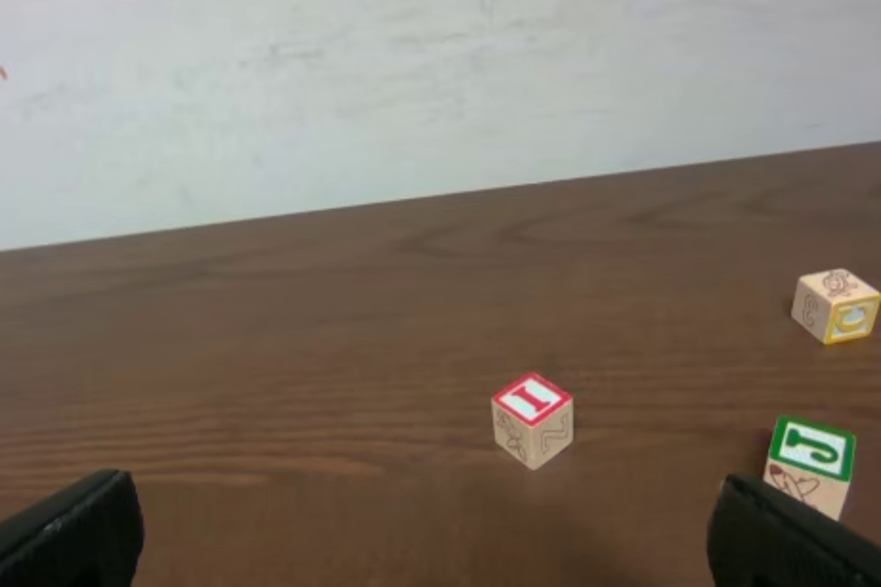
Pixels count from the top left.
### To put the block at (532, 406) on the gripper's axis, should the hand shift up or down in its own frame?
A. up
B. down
B.

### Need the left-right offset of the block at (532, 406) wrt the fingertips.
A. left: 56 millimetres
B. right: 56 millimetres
B.

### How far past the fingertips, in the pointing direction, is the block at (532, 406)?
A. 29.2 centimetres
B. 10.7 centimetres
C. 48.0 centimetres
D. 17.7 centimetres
D.

